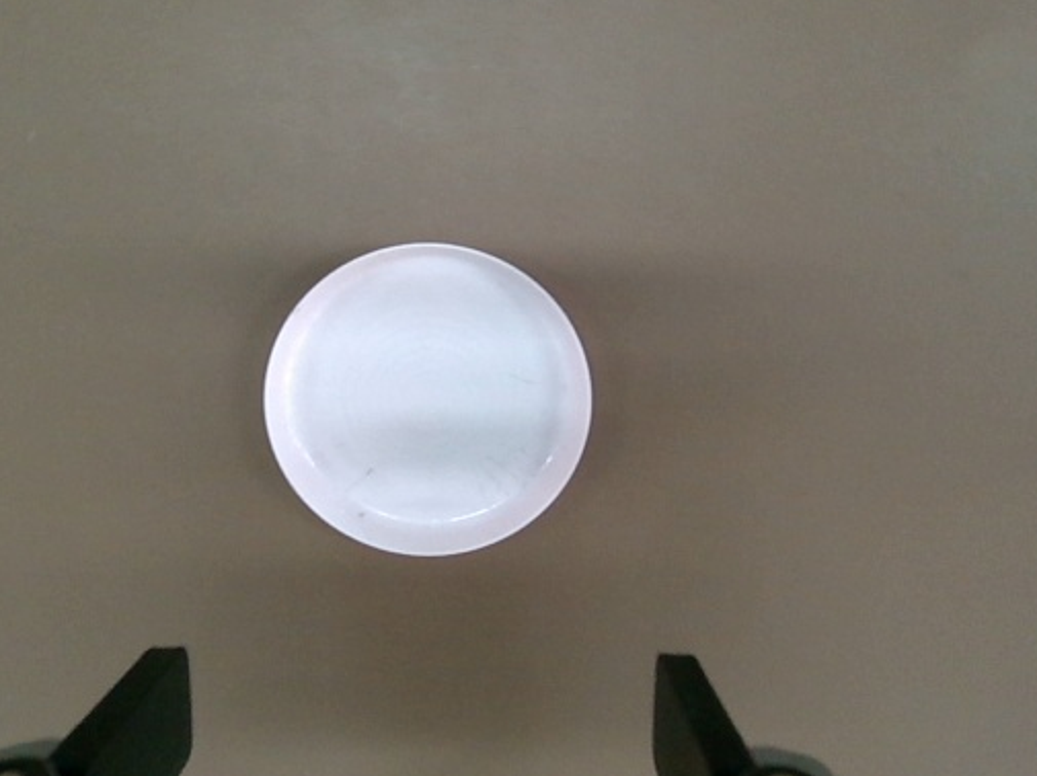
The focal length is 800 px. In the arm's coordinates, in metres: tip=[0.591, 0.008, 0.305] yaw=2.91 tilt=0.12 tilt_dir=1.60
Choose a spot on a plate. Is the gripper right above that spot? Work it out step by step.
Plate: pixel (428, 395)
Going straight down, the gripper lands at: (440, 363)
Gap right in the picture ≈ -0.008 m
Gap up in the picture ≈ -0.019 m
Picture right, in the arm's axes = (cos(yaw), sin(yaw)) = (cos(2.91), sin(2.91)) = (-0.973, 0.230)
Picture up, in the arm's axes = (-sin(yaw), cos(yaw)) = (-0.230, -0.973)
Move = gap right × picture right + gap up × picture up = -0.008 × (-0.973, 0.230) + (-0.019) × (-0.230, -0.973) = (0.012, 0.017) m
Target = tip + move = (0.591, 0.008) + (0.012, 0.017) = (0.603, 0.025) m
Length of the move = √(0.012² + 0.017²) = 0.021 m
Lined up (within 0.02 m)? 0.021 ≥ 0.02, so no
